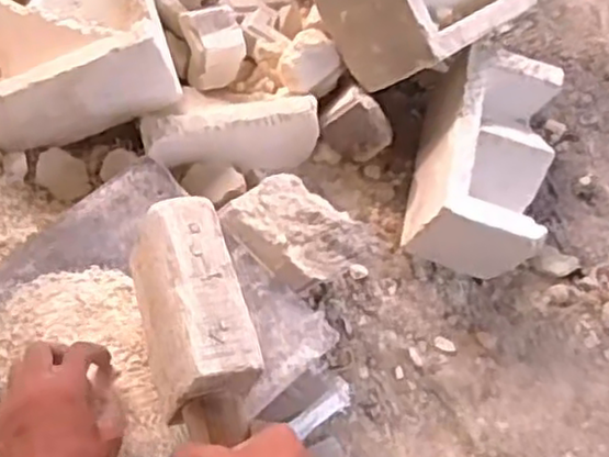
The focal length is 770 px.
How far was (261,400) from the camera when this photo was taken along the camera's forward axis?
0.632 m

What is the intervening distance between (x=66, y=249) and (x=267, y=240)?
0.178 meters

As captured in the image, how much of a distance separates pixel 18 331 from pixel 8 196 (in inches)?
5.95

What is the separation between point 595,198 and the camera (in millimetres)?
886

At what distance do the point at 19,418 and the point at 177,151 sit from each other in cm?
30.9

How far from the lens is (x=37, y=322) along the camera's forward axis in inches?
24.00

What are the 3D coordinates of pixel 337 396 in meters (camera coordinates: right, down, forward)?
(0.023, 0.146, 0.687)

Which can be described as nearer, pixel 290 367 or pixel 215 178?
pixel 290 367

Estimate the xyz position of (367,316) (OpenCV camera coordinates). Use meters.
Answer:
(0.054, 0.086, 0.773)

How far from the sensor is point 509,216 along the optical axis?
29.30 inches

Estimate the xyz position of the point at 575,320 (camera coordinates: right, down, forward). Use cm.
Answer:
(25.0, 8.9, 81.2)

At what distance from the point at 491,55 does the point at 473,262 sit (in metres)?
0.206

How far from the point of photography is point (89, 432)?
50.4 centimetres

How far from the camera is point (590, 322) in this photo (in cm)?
81.3

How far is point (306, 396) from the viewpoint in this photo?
2.276 feet

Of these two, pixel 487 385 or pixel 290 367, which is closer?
pixel 290 367

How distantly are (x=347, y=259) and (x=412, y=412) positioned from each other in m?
0.162

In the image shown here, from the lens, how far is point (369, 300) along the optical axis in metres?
0.783

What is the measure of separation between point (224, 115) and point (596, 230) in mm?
403

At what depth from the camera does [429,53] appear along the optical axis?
74.8 cm
